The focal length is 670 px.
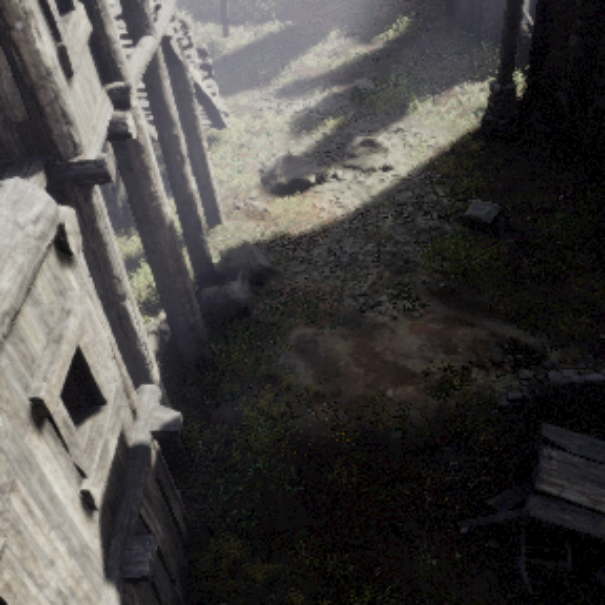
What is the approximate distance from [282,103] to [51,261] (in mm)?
16470

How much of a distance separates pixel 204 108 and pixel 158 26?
5.23m

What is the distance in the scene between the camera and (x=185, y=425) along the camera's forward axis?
11.1m

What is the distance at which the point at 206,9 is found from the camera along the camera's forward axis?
91.8ft

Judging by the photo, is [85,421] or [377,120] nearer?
[85,421]

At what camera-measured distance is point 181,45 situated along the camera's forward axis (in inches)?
536

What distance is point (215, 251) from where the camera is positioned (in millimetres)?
15186

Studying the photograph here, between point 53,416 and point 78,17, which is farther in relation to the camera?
point 78,17

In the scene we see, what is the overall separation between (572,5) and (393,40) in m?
8.55

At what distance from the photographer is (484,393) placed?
11.2 metres

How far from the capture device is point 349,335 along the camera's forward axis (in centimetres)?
1258

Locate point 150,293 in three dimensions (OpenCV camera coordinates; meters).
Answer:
(-3.05, -0.12, 13.19)

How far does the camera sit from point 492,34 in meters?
22.4

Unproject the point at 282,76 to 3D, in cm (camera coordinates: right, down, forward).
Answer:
(-75, -707, 2258)

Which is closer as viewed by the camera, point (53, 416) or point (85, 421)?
point (53, 416)

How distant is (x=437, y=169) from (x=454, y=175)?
455mm

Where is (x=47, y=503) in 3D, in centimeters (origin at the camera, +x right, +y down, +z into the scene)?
(-193, 152, 478)

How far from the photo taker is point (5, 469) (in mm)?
4247

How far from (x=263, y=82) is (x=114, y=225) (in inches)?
369

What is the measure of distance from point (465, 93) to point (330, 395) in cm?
1236

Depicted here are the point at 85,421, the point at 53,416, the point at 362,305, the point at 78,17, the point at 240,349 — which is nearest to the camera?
the point at 53,416

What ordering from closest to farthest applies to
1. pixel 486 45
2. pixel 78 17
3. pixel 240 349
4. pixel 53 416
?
1. pixel 53 416
2. pixel 78 17
3. pixel 240 349
4. pixel 486 45

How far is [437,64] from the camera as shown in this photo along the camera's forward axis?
22074mm
